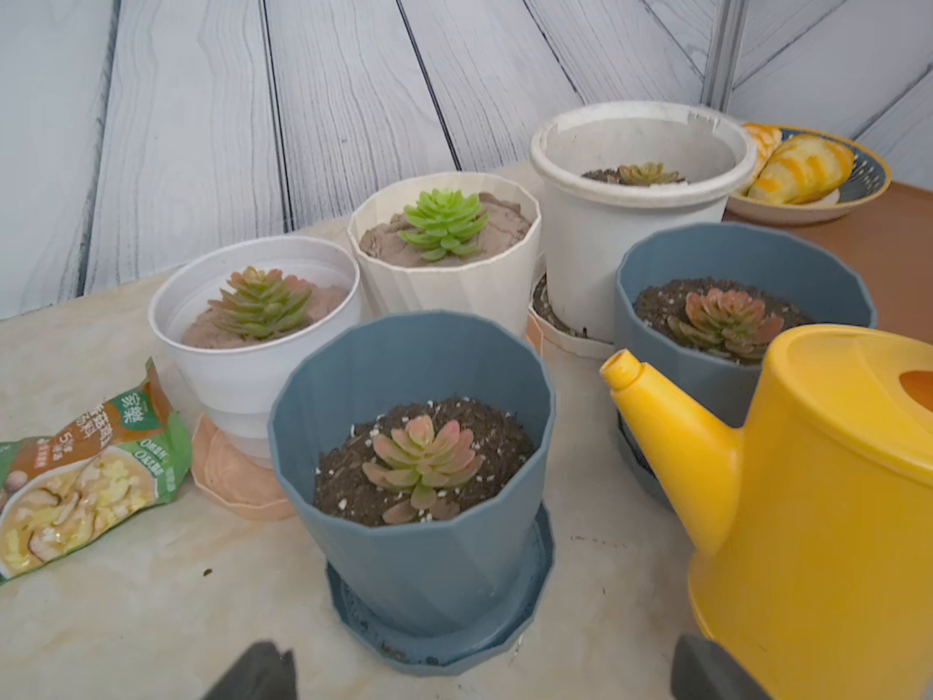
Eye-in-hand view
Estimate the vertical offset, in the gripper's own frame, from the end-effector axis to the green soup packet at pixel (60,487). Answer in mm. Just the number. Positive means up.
-162

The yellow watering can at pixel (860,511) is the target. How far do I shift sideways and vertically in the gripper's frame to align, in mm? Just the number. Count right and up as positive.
[125, -38]

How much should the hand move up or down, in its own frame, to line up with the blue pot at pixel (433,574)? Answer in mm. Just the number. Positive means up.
-104

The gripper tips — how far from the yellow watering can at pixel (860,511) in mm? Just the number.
150

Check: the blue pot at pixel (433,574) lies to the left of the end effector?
Yes.

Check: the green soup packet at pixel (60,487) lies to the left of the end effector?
Yes.

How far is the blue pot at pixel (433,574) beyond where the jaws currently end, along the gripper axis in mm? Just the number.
109

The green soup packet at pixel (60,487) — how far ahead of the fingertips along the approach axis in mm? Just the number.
228

